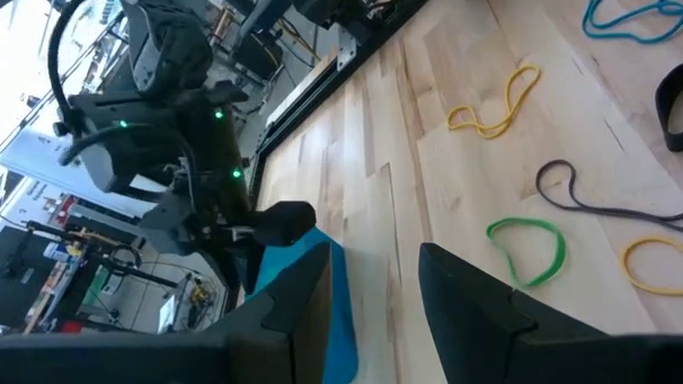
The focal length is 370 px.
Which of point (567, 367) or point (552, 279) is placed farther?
point (552, 279)

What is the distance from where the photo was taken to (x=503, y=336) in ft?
0.200

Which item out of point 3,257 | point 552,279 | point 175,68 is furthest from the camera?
point 3,257

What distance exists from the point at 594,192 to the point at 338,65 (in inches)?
21.04

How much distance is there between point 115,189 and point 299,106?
1.783 ft

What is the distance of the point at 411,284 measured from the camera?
346mm

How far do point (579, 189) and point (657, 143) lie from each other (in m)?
0.053

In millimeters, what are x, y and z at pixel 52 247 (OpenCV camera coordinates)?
(-2352, 450, 2950)

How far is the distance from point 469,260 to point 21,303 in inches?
144.90

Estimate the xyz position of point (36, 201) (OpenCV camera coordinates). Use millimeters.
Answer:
(-3719, 110, 4428)

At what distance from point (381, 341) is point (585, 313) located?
17.7 cm

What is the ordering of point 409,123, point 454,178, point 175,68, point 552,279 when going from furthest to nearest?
point 409,123, point 454,178, point 175,68, point 552,279

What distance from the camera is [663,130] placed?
227 millimetres

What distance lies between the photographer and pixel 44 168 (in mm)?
4448

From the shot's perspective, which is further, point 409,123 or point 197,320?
point 197,320

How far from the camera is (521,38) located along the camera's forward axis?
0.381m

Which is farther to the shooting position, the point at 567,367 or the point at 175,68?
the point at 175,68

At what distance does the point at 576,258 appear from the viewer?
0.800 ft

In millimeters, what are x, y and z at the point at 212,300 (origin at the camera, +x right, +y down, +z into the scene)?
(-1087, 912, 3067)

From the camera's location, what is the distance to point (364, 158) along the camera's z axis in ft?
1.704

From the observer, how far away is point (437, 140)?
413 mm

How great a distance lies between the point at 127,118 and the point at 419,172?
0.287 m

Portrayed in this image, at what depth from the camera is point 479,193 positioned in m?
0.333
